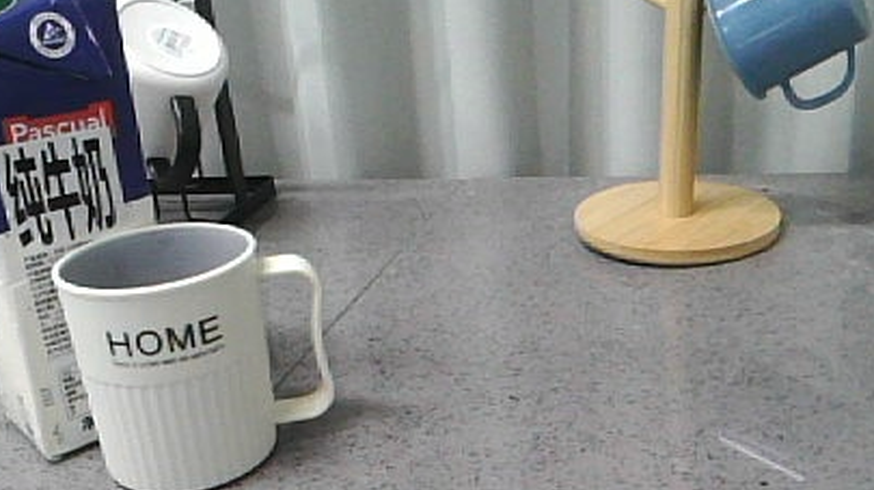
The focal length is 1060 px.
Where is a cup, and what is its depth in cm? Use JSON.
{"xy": [160, 301], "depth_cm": 41.2}
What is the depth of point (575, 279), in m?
0.627
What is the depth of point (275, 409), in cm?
48.3
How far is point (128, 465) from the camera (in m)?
0.451
